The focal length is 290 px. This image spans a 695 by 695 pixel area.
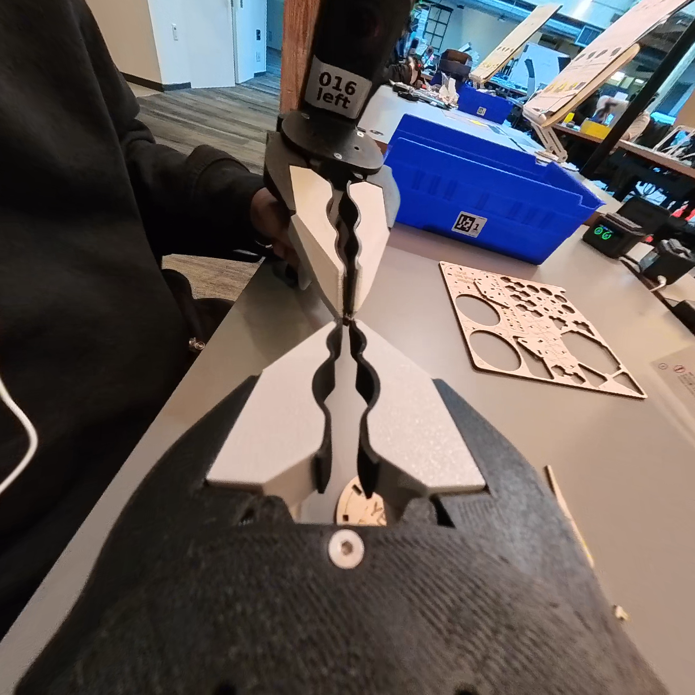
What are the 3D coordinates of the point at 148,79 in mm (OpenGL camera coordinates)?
(-2115, 2851, -3106)

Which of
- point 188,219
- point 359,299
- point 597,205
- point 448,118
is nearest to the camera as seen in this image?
point 359,299

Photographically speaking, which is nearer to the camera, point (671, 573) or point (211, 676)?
point (211, 676)

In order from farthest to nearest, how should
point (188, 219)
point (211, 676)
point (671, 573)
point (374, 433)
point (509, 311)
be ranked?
point (509, 311) > point (188, 219) > point (671, 573) > point (374, 433) > point (211, 676)

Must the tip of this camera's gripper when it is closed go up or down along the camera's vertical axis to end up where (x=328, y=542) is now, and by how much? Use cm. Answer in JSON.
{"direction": "down", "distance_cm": 4.8}

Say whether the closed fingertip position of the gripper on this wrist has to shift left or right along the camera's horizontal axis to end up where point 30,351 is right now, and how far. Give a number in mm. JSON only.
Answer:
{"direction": "left", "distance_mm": 159}

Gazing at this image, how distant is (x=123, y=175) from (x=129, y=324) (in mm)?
118

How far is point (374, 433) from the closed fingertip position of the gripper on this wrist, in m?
0.086

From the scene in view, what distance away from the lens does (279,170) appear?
0.172m

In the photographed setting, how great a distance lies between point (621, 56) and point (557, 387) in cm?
111.8

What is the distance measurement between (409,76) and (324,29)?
2.089 m

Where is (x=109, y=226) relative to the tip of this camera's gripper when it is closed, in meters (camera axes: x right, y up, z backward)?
(-0.172, 0.073, -0.058)

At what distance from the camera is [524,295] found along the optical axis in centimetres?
37.3

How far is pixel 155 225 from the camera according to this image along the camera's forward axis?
28.7 centimetres

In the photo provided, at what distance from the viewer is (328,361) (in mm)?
102

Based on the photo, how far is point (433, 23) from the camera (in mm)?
4729

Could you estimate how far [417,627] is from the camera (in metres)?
0.042

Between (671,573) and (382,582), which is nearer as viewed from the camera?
(382,582)

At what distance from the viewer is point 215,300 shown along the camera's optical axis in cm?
36.0

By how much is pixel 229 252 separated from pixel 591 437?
1.238 feet

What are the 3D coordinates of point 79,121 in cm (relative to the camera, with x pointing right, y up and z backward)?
(-17.1, 14.4, -18.5)

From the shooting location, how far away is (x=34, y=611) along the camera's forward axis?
113mm

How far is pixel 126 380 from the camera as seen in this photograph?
18.1cm

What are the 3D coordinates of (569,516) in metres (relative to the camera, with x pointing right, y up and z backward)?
(0.142, -0.108, -0.187)

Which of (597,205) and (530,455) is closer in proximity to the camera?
(530,455)

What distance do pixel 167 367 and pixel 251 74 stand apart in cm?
608.2

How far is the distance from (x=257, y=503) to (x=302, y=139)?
0.206m
